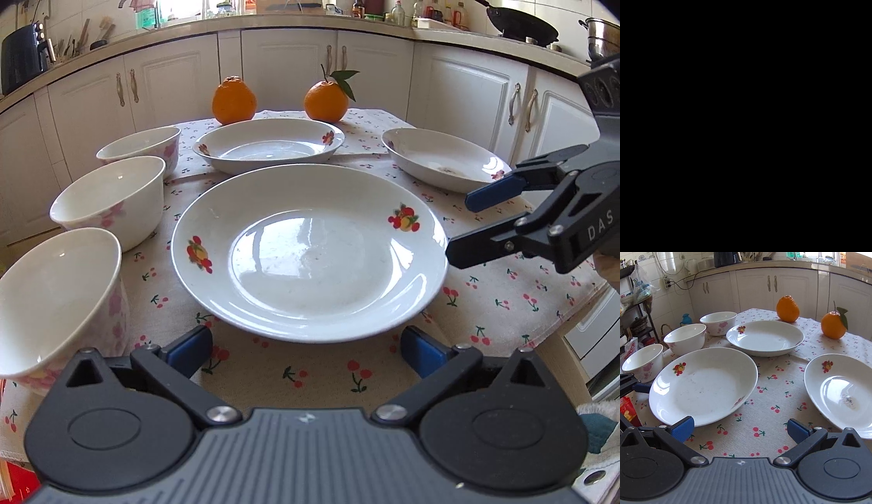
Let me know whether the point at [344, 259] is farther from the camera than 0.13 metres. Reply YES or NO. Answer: YES.
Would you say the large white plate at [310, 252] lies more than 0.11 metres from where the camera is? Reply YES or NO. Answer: YES.
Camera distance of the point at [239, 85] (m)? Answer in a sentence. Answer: The depth at the point at [239, 85] is 0.422 metres.
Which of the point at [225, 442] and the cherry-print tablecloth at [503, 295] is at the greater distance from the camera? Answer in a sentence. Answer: Depth comparison of the point at [225, 442] and the cherry-print tablecloth at [503, 295]: the farther is the cherry-print tablecloth at [503, 295].
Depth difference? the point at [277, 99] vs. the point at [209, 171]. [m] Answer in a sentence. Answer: The range offset of the point at [277, 99] beyond the point at [209, 171] is 0.708 metres.
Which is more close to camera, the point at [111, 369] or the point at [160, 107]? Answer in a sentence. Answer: Of the point at [111, 369] and the point at [160, 107], the shallower in depth is the point at [111, 369].
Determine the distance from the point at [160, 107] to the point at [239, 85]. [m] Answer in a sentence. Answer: The Euclidean distance from the point at [160, 107] to the point at [239, 85] measures 0.721 metres.
